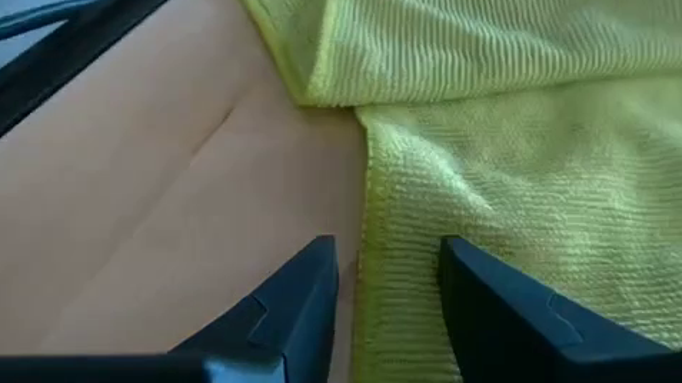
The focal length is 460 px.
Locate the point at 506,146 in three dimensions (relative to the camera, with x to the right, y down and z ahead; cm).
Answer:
(4.5, -1.2, 12.4)

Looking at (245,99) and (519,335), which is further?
(245,99)

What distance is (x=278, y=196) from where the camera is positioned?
0.349 feet

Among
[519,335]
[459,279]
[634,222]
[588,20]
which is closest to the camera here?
[519,335]

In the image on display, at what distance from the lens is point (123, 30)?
0.128 meters

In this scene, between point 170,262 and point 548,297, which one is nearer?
point 548,297

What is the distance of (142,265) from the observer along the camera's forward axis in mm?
94

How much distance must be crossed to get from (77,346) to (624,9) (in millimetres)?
175

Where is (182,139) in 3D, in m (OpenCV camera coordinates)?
(-0.038, -0.013, 0.111)

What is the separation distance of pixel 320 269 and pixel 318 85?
54 millimetres

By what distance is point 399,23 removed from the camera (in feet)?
0.446

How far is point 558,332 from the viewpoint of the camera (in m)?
0.063

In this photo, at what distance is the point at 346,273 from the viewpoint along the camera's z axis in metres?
0.100

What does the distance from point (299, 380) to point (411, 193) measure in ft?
0.179

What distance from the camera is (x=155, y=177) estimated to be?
0.343 feet

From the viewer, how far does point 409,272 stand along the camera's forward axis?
4.08 inches

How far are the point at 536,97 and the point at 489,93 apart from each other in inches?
0.56

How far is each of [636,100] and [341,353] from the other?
4.37 inches

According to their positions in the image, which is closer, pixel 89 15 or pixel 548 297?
pixel 548 297

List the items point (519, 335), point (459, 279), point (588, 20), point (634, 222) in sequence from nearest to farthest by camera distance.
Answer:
point (519, 335), point (459, 279), point (634, 222), point (588, 20)

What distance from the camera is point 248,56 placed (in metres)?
0.129

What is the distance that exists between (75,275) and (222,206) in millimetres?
31

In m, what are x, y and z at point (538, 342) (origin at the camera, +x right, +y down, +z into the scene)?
(0.026, 0.020, 0.062)
